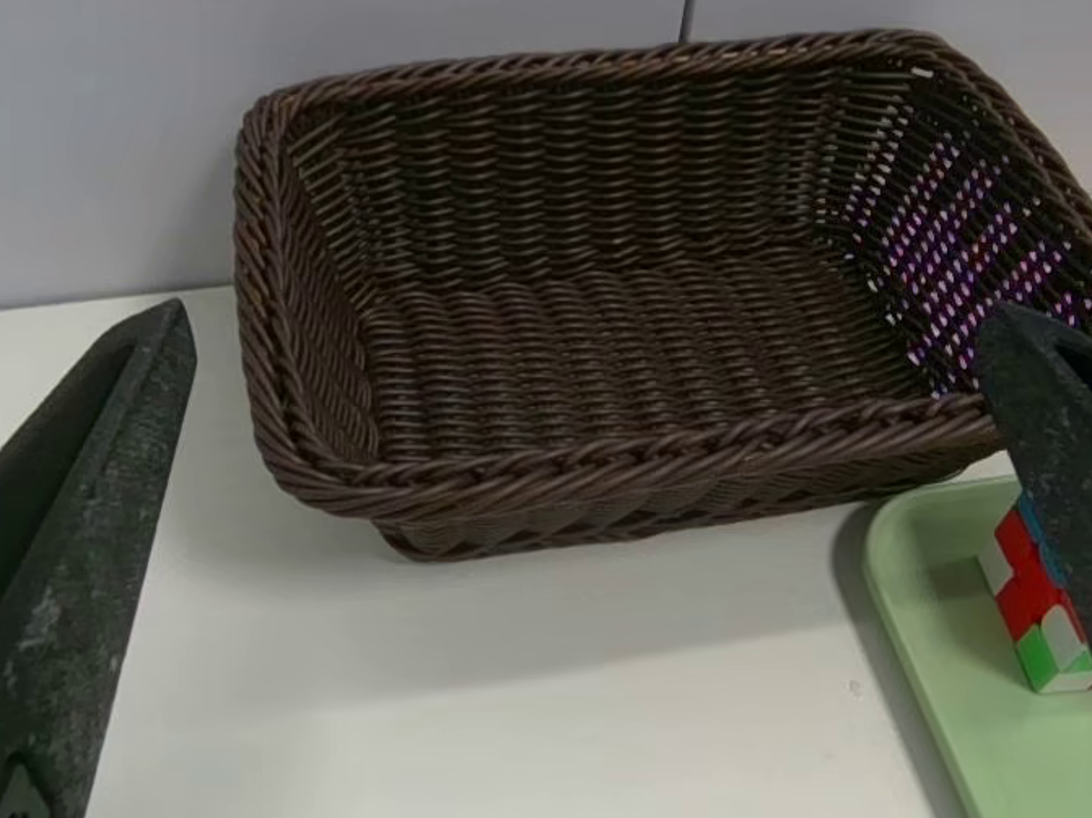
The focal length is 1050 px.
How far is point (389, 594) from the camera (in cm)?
38.5
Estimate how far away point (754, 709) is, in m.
0.36
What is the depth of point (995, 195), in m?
0.41
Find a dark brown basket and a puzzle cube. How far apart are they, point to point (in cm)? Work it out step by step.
Dark brown basket: at (625, 267), depth ≈ 48.1 cm
Puzzle cube: at (1016, 560), depth ≈ 36.4 cm
Offset across the image ≈ 16.5 cm
Depth offset = 48.1 − 36.4 = 11.7 cm
Straight-line distance = √(offset across the image² + depth offset²) = √(16.5² + 11.7²) = 20.2 cm
